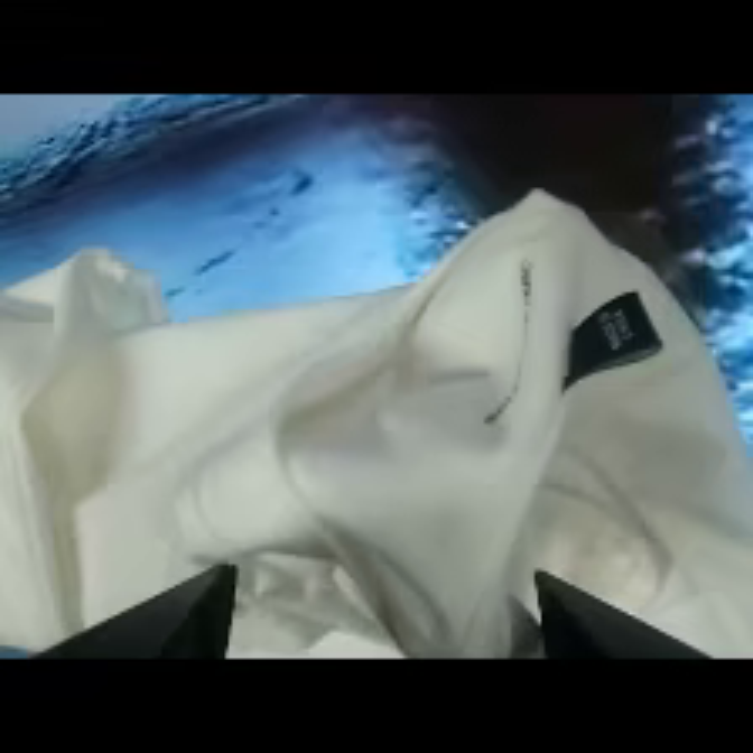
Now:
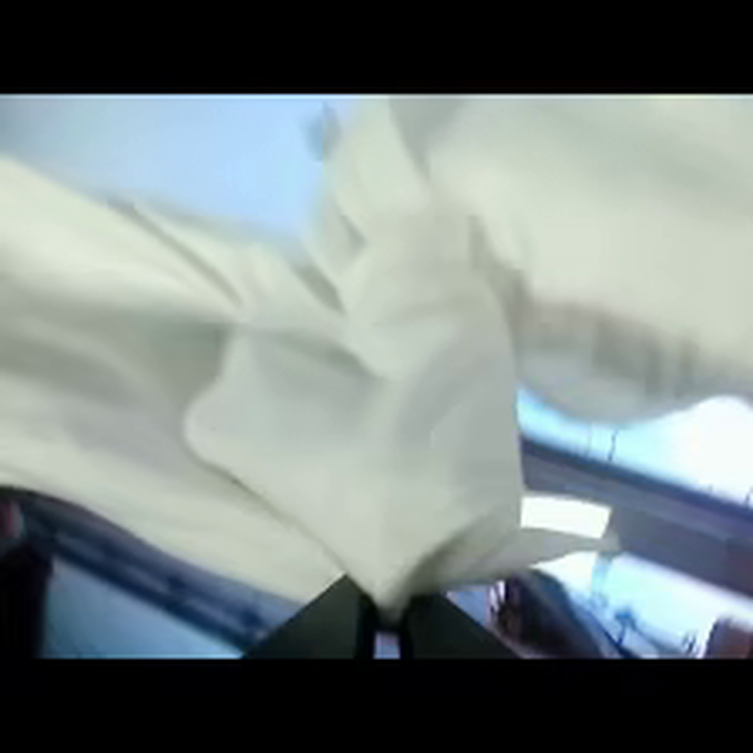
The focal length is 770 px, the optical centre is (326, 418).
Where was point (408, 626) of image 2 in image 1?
on the gripper
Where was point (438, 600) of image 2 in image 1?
on the gripper
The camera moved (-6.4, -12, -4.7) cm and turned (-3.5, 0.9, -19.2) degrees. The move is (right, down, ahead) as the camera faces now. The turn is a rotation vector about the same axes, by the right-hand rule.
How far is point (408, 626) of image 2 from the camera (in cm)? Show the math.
Match in image 1: it moves with the camera, so can't triangulate
Estimated depth: about 13.3 cm
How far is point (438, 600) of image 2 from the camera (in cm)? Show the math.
Match in image 1: it moves with the camera, so can't triangulate
Estimated depth: about 14.0 cm
